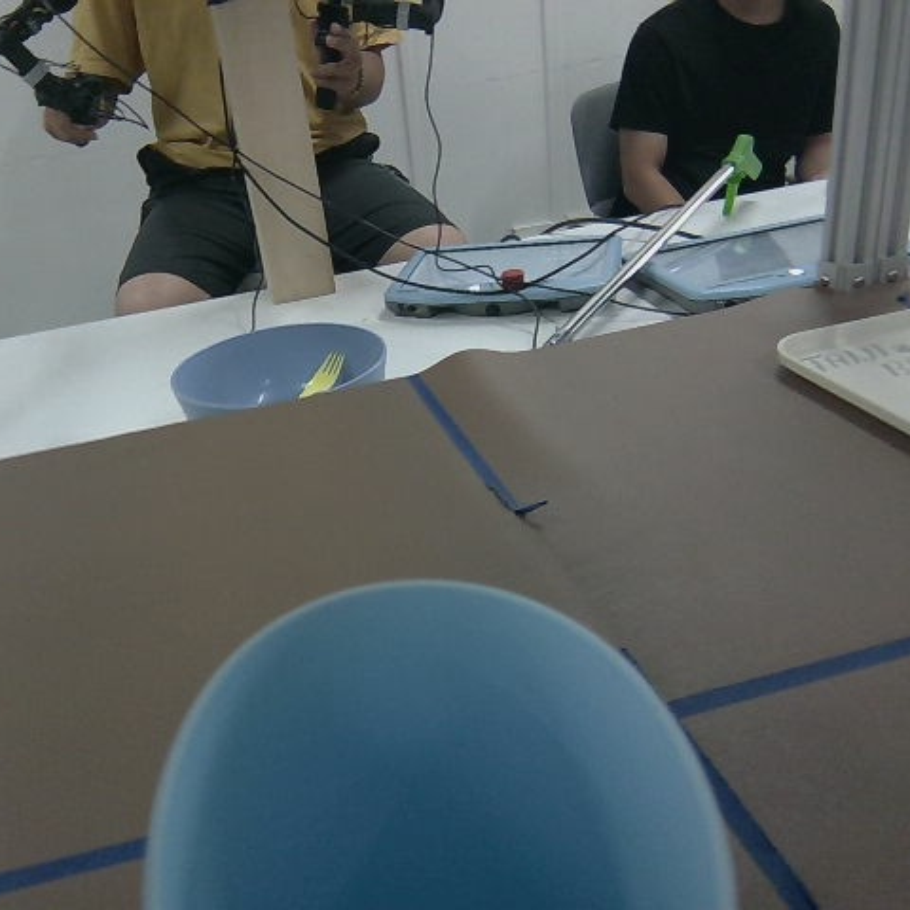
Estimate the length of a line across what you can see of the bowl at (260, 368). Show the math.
Actual size: about 19.6 cm
Edges: (171, 385), (383, 345)
Size in pixels = sqrt((383 - 171)^2 + (385 - 345)^2) = 216 px
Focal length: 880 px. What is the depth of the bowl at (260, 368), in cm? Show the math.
Depth = focal length * actual size / size in pixels = 880 * 19.6 / 216 = 79.9 cm
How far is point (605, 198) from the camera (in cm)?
194.6
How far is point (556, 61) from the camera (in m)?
2.459
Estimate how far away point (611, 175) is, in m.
1.919
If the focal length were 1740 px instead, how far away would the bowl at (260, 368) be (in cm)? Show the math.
Depth = focal length * actual size / size in pixels = 1740 * 19.6 / 216 = 157.9 cm
